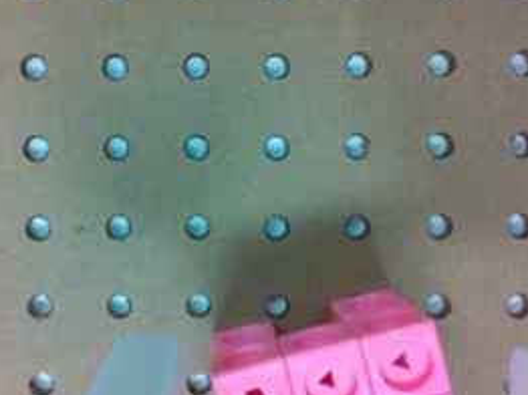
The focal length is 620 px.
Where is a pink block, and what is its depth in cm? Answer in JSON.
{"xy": [323, 355], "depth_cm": 15.8}
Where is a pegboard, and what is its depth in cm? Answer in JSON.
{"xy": [236, 25], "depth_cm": 19.1}
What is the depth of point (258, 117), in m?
0.193
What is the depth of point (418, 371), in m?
0.159
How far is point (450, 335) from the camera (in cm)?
19.7
